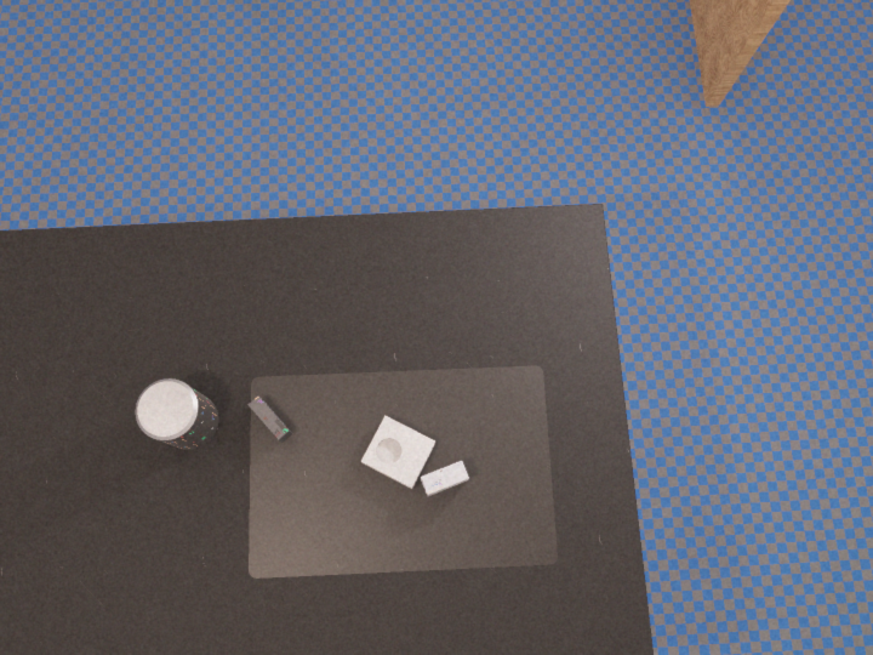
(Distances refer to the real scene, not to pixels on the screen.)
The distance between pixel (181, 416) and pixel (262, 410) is 11.2 cm.
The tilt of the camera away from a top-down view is 15°.
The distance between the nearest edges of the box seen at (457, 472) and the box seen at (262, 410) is 17.8 cm.
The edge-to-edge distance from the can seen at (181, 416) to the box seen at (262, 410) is 4.4 cm.
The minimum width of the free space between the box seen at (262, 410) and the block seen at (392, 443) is 9.9 cm.
